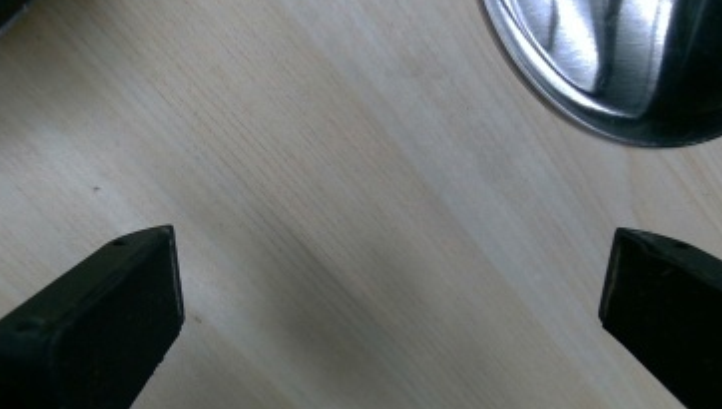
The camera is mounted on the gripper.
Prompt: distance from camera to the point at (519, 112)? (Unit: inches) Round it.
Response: Maybe 6 in.

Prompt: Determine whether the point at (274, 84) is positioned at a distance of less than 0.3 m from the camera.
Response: Yep.

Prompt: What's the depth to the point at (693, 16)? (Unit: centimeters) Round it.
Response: It's roughly 15 cm from the lens.

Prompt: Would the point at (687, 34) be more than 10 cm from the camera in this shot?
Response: Yep.

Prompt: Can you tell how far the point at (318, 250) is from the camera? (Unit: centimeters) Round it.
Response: Its depth is about 14 cm.

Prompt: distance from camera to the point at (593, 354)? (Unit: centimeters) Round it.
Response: I'd say 16 cm.

